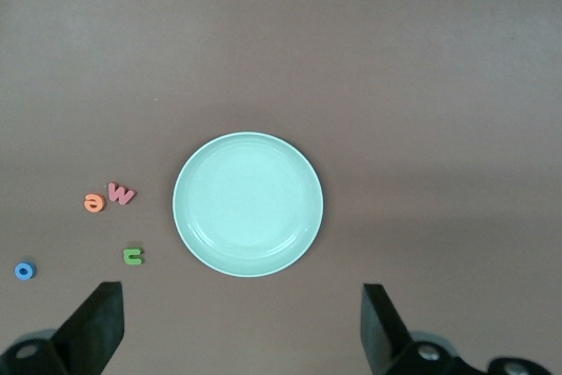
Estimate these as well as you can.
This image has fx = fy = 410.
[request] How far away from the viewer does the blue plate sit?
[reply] 561 millimetres.
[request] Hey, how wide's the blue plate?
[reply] 199 millimetres.
